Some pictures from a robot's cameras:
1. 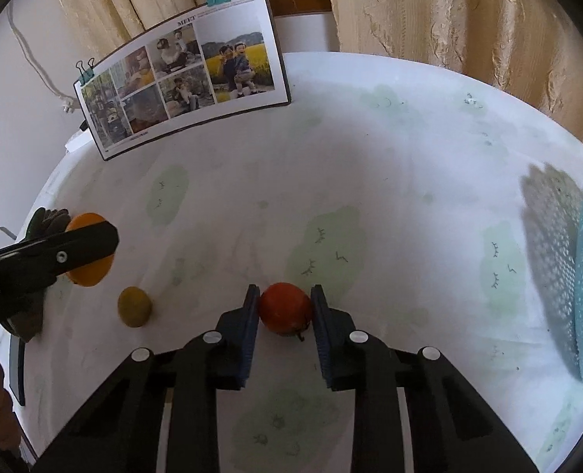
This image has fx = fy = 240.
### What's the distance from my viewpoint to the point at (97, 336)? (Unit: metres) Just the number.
0.137

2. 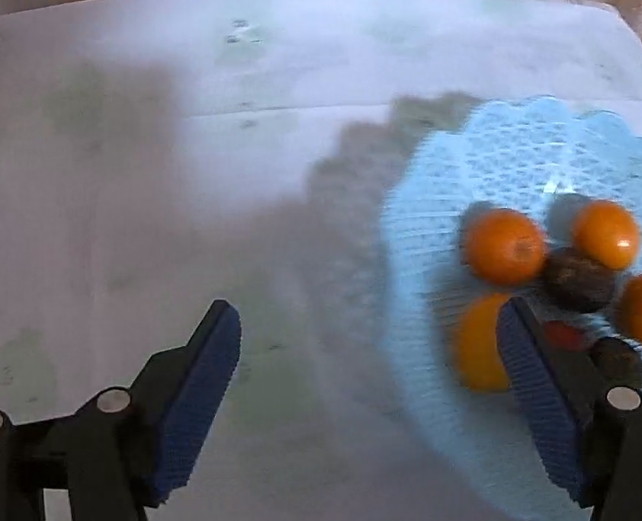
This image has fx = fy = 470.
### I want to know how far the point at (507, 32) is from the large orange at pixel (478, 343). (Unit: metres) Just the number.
0.272

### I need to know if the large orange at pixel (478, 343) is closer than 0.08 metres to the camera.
no

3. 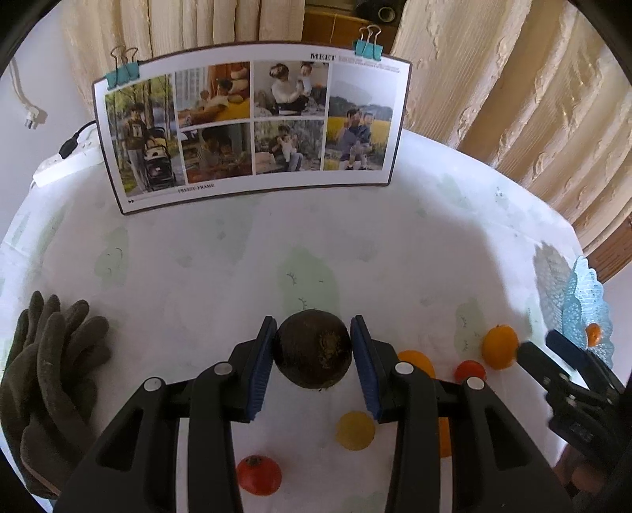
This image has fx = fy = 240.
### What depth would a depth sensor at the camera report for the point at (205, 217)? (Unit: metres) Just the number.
0.205

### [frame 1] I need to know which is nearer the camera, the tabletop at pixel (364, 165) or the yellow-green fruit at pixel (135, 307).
yellow-green fruit

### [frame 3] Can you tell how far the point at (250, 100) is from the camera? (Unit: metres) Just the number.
0.165

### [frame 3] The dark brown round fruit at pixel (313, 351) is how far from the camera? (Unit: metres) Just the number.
0.102

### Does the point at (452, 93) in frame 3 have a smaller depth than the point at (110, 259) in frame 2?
no

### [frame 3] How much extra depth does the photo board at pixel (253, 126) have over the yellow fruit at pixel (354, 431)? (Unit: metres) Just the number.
0.062

